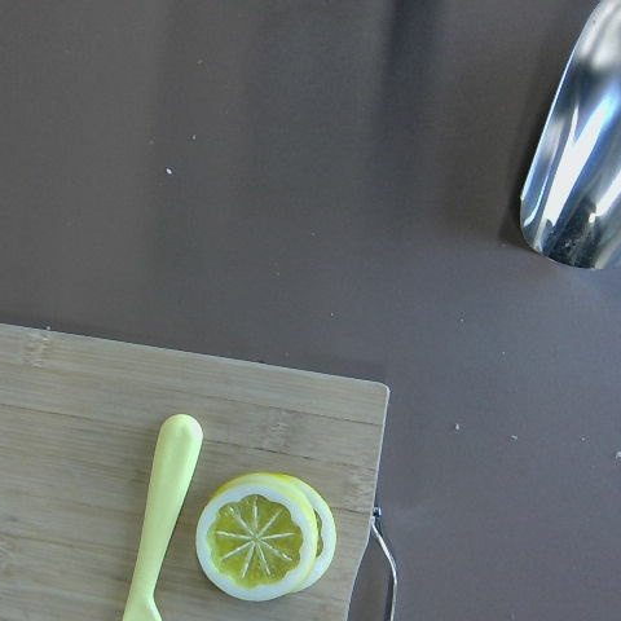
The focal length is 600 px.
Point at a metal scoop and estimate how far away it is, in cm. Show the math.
Position in the image: (582, 188)
Edge pixels: (580, 35), (580, 265)
Size in the image = 265 - 35 = 230 px
Real size ≈ 10.9 cm
Depth = focal length × real size / size in the image = 600 × 10.9 / 230 = 28.4 cm
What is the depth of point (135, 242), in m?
0.333
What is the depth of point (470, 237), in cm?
31.4
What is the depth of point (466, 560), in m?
0.309
